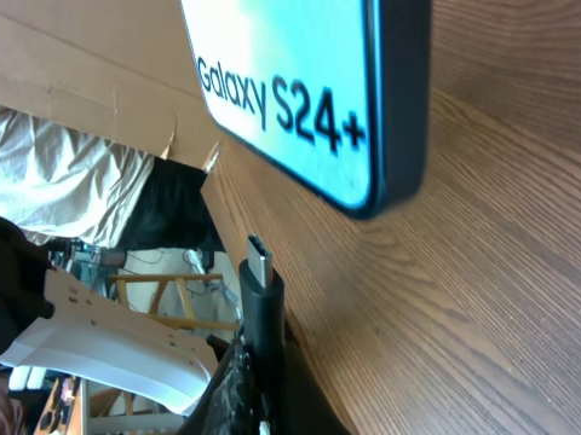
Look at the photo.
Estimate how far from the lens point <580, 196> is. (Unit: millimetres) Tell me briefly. Measured from the camera, point <580, 196> is 316 mm away.
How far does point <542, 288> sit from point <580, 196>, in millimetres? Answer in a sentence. In the real scene, point <580, 196> and point <542, 288> are separated by 78 mm, point to point.
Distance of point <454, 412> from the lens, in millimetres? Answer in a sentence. The distance from the camera to point <454, 412> comes out to 356 mm.
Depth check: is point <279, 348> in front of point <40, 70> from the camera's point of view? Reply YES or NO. YES
